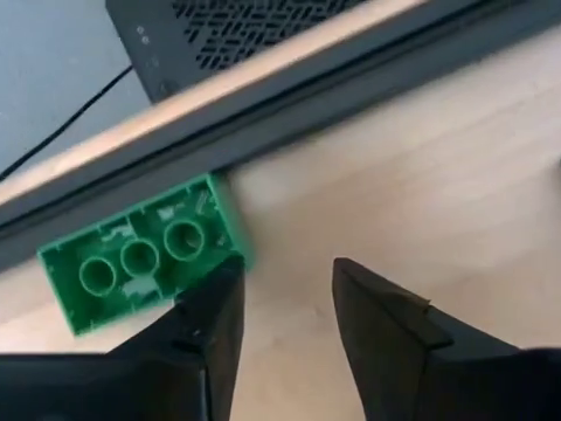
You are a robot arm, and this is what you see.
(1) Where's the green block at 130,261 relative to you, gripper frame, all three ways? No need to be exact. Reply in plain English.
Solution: Go 0.05 m left, 0.00 m up and 0.01 m forward.
